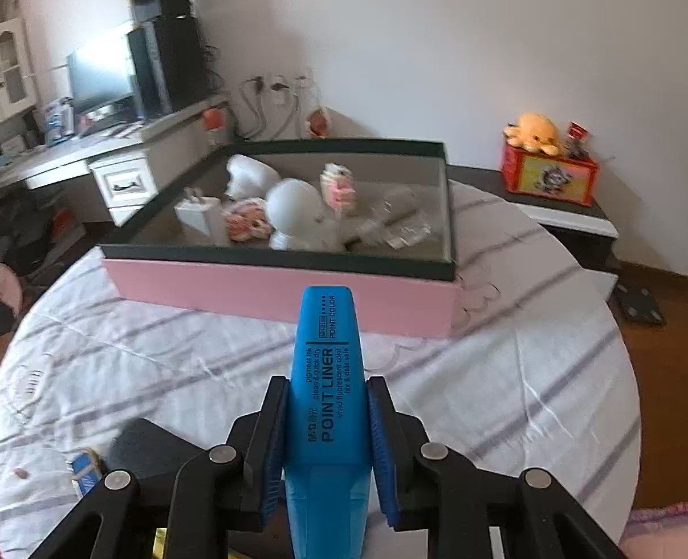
Input: Determine the distance from point (313,71) to the blue highlighter at (329,394).
Options: 1.340 m | 0.558 m | 0.360 m | 0.865 m
Output: 1.340 m
Input: Determine the distance from point (403,434) to the orange plush toy at (537,132).
Options: 0.654 m | 1.162 m
Output: 1.162 m
Input: Determine the distance from point (567,135) to point (150,208).
Options: 1.366 m | 10.085 m | 2.660 m | 5.179 m
Output: 1.366 m
Input: Determine the distance from point (379,86) to point (425,347).
Options: 1.201 m | 2.311 m
Output: 1.201 m
